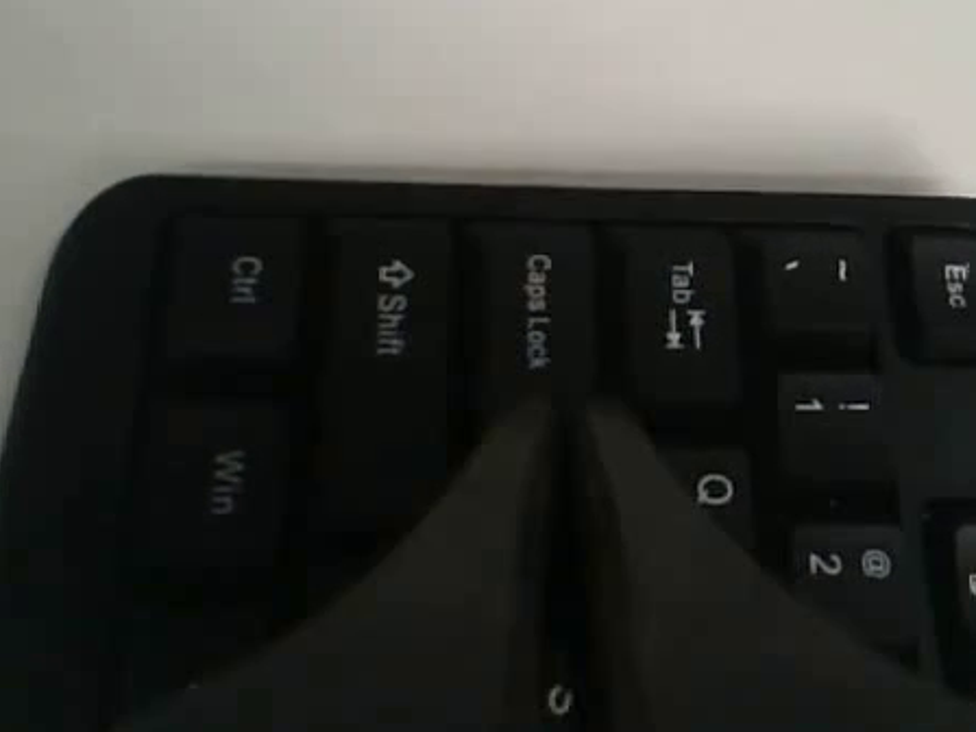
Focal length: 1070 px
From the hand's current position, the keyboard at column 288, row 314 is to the left.
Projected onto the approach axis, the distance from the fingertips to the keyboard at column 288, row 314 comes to two centimetres.
